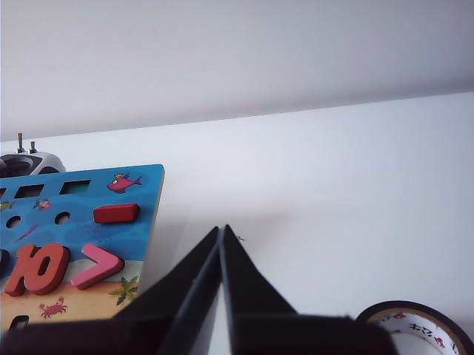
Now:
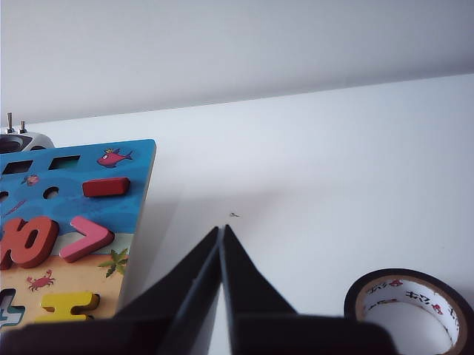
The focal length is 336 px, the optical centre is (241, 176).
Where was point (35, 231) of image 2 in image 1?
[48, 258]
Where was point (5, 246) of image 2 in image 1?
[18, 273]
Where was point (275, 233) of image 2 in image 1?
[280, 258]
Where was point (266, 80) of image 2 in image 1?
[270, 97]
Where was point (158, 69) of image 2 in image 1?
[164, 87]
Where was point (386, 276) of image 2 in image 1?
[390, 309]
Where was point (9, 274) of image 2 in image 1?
[21, 301]
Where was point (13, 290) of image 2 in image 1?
[26, 317]
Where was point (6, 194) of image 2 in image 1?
[18, 218]
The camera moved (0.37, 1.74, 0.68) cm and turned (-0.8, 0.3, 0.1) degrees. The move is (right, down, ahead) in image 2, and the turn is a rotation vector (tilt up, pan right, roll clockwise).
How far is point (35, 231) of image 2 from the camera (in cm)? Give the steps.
Same point in image 1: (48, 258)
Lens distortion: small
Without the rotation = (48, 258) rotated by (0.8, -0.3, -0.1) degrees = (46, 254)
Disparity in y = 254 − 231 = 23 px
Pixels from centre = 254 − 176 = 78 px
Depth = (focal length × move down − pixels from centre × move ahead) / disparity = (336 × 1.74 − 78 × 0.68) / 23 = (584.64 − 53.04) / 23 = 531.6 / 23 = 23.1 cm
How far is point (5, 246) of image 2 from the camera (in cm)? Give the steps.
Same point in image 1: (18, 273)
Lens distortion: small
Without the rotation = (18, 273) rotated by (0.8, -0.3, -0.1) degrees = (17, 269)
Disparity in y = 269 − 246 = 23 px
Pixels from centre = 269 − 176 = 93 px
Depth = (focal length × move down − pixels from centre × move ahead) / disparity = (336 × 1.74 − 93 × 0.68) / 23 = (584.64 − 63.24) / 23 = 521.4 / 23 = 22.7 cm
